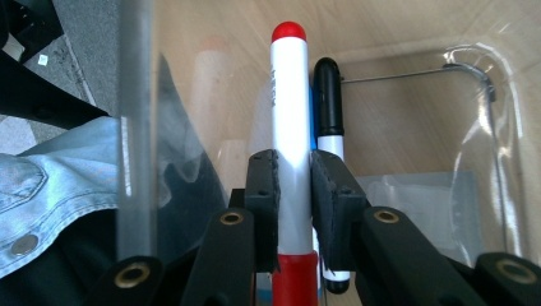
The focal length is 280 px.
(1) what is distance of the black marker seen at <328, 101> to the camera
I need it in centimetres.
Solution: 15.7 centimetres
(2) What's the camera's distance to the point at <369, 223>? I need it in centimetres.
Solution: 7.1 centimetres
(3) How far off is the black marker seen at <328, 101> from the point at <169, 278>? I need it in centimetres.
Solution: 12.4 centimetres
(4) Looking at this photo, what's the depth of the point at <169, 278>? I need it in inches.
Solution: 2.5 inches
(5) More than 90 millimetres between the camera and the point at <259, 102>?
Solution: yep
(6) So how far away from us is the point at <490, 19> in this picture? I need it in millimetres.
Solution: 157 millimetres
